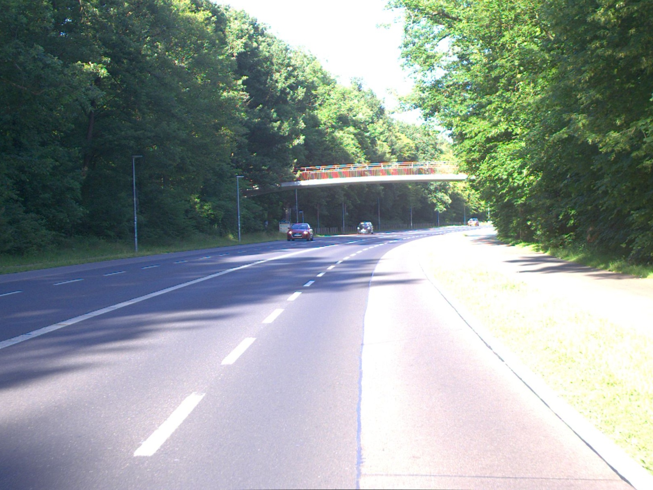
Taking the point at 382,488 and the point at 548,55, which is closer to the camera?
the point at 382,488

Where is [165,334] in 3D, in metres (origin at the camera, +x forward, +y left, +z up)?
(18.70, 2.15, -1.19)

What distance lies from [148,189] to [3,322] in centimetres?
5787

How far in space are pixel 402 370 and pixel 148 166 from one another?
2634 inches

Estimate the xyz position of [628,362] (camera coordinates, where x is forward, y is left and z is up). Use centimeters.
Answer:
(1397, -302, -117)

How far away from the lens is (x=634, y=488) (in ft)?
26.8

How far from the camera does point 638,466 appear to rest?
29.0 ft

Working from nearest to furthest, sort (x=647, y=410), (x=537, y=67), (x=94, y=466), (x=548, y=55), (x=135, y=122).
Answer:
(x=94, y=466) → (x=647, y=410) → (x=548, y=55) → (x=537, y=67) → (x=135, y=122)

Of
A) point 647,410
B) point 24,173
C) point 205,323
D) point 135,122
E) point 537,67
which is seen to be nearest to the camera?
point 647,410

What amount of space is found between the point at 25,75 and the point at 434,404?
129 ft

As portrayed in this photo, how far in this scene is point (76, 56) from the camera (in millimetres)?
54775

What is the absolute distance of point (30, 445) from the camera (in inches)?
377

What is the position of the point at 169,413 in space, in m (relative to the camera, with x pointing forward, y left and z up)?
(11.01, 1.24, -1.32)

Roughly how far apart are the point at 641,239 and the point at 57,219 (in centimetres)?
3191

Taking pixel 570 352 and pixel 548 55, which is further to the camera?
pixel 548 55

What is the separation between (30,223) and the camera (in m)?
63.7

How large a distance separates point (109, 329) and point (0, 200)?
126 feet

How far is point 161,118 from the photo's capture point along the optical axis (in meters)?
76.1

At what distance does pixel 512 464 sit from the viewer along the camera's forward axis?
889 cm

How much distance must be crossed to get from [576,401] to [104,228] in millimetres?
68486

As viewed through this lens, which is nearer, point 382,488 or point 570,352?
point 382,488

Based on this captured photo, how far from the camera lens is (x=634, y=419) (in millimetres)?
10754

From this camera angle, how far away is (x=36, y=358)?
15357mm
